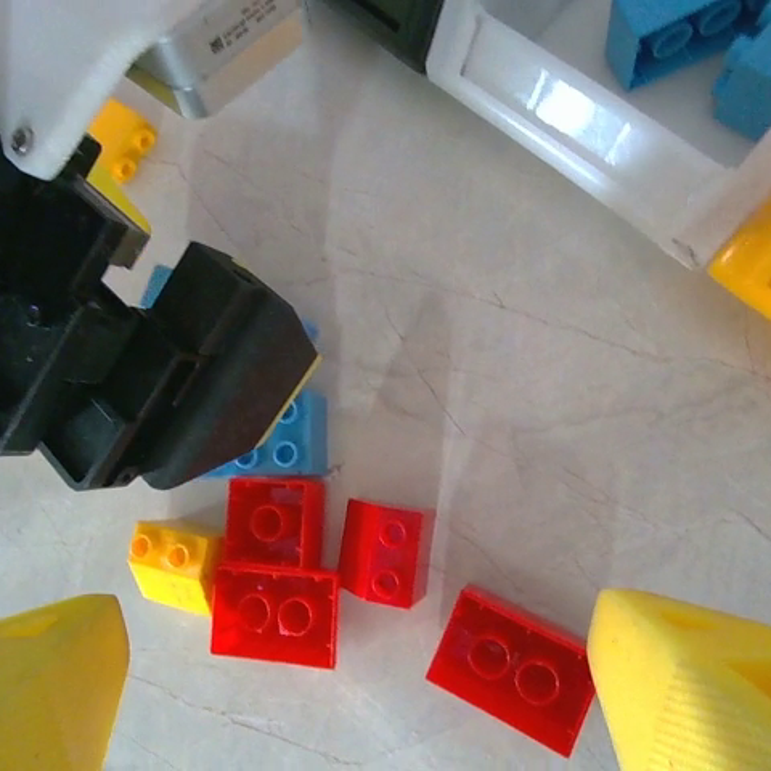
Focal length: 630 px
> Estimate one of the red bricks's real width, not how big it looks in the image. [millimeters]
Around 36 mm, I'd say.
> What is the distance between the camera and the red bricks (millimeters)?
It's 230 mm away.
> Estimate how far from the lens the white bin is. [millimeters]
About 203 mm from the camera.
